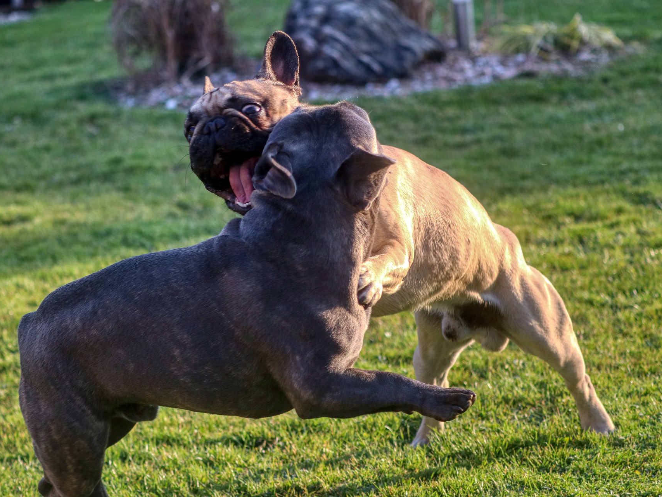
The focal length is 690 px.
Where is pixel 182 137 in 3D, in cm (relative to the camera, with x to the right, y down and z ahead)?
(-239, -178, 1111)

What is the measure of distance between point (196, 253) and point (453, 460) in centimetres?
226

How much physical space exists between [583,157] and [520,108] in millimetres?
2199

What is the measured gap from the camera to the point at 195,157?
3628 mm

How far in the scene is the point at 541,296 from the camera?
4.20 meters

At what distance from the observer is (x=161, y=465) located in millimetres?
4456

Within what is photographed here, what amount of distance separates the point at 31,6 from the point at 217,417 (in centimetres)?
2562

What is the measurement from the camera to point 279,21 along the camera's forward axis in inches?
697

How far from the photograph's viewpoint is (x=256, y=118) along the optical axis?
11.9 feet

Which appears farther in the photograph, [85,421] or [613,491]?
[613,491]

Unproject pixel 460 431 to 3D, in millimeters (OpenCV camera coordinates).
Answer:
(863, 1211, 4614)

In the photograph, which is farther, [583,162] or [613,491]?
[583,162]

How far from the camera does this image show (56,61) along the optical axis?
1758cm

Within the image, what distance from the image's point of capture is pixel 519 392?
16.0ft

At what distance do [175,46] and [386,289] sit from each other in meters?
11.5

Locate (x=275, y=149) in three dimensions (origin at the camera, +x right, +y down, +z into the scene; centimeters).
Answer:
(-24, -42, 298)

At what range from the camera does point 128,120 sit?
12.2m

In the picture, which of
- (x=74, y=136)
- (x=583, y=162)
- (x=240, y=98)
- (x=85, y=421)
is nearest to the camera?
(x=85, y=421)

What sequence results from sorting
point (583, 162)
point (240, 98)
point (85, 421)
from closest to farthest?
point (85, 421) < point (240, 98) < point (583, 162)

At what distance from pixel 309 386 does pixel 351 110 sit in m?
1.27

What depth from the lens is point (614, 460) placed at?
4.08 meters

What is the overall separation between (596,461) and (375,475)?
131cm

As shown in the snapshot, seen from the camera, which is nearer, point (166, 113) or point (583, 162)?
point (583, 162)
